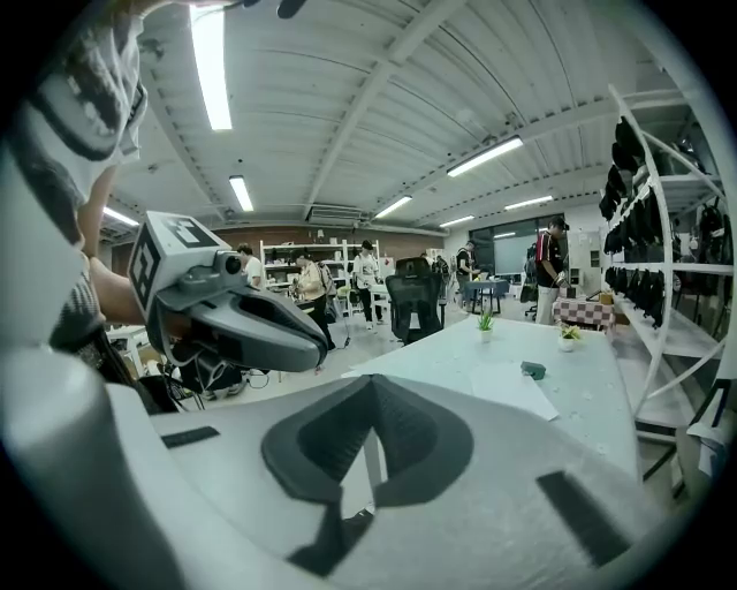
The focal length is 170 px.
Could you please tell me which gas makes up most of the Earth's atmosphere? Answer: Nitrogen.
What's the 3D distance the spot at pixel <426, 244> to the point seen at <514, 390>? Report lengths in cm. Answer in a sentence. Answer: The distance of the spot at pixel <426, 244> from the point seen at <514, 390> is about 578 cm.
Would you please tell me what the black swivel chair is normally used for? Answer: It is normally used for sitting on, often while working at a desk.
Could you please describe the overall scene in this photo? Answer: This is a wide fisheye view of a bright indoor workspace with a pale ceiling and long strip lights. Several people are standing around tables and shelves in the background, and a rack on the right holds many dark items. A gripper fills the foreground, and another handheld device with a black and white marker cube is on the left.
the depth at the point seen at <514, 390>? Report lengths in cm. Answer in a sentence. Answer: The scene depth at the point seen at <514, 390> is 28 cm.
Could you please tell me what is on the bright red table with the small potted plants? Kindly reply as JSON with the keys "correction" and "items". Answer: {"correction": "The table with the small potted plants is pale, not bright red.", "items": ["two small potted plants", "a small dark green object", "a white sheet"]}
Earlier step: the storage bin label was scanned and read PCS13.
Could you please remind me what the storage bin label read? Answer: It read PCS13.
